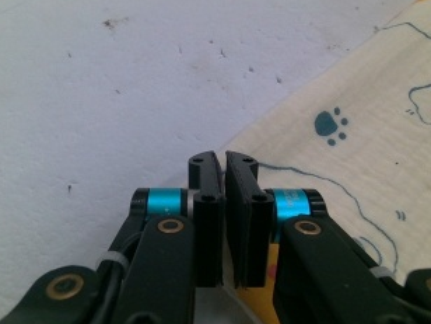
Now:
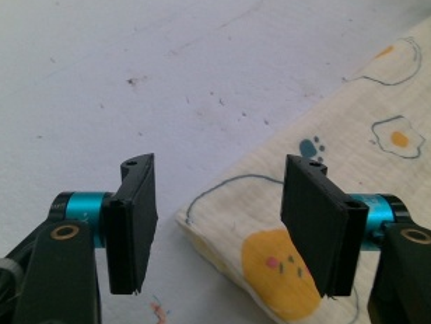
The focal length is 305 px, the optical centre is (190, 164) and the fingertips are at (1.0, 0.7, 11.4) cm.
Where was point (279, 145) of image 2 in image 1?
[291, 118]
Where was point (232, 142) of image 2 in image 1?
[236, 105]
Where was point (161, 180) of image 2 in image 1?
[143, 152]
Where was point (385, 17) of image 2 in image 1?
out of view
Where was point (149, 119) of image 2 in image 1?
[129, 73]
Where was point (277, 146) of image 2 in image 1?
[289, 120]
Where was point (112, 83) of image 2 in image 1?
[84, 25]
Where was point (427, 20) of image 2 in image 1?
out of view
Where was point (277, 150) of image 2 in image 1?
[288, 126]
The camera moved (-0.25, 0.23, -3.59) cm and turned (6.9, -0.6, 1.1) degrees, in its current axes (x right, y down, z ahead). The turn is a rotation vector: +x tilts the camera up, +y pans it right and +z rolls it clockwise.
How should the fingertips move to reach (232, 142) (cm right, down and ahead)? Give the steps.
Same point in image 1: (236, 105)
Lens distortion: small
Without the rotation = (236, 105) rotated by (-6.9, 0.6, -1.1) degrees = (238, 141)
Parallax in x = 238 − 232 = 6 px, too small to triangulate
Depth ≈ 17.4 cm
Right of the camera = (x − centre x) × depth ÷ focal length = (232 − 190) × 17.4 ÷ 305 = 2.4 cm
Down from the camera = (y − centre y) × depth ÷ focal length = (142 − 164) × 17.4 ÷ 305 = -1.3 cm
Offset = (right, down, depth) − fingertips = (2.4, -1.3, 17.4) − (1.0, 0.7, 11.4) = (1.4, -2.0, 6.0) cm
Would closing now pinch that exact spot? no
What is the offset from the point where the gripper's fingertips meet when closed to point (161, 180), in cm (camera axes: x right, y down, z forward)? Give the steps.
Same point in image 1: (143, 152)
Lens distortion: small
Without the rotation = (143, 152) rotated by (-6.9, 0.6, -1.1) degrees = (146, 190)
Parallax in x = 146 − 161 = -15 px
Pixels from centre = 146 − 190 = -44 px
Depth = (focal length × move right − pixels from centre × move ahead) ÷ parallax = (305 × (-0.25) − (-44) × (-3.59)) ÷ (-15) = (-76.25 − 157.96) ÷ (-15) = -234.21 ÷ (-15) = 15.6 cm
Right of the camera = (x − centre x) × depth ÷ focal length = (161 − 190) × 15.6 ÷ 305 = -1.5 cm
Down from the camera = (y − centre y) × depth ÷ focal length = (180 − 164) × 15.6 ÷ 305 = 0.8 cm
Offset = (right, down, depth) − fingertips = (-1.5, 0.8, 15.6) − (1.0, 0.7, 11.4) = (-2.5, 0.1, 4.2) cm
Would closing now pinch that exact spot? no
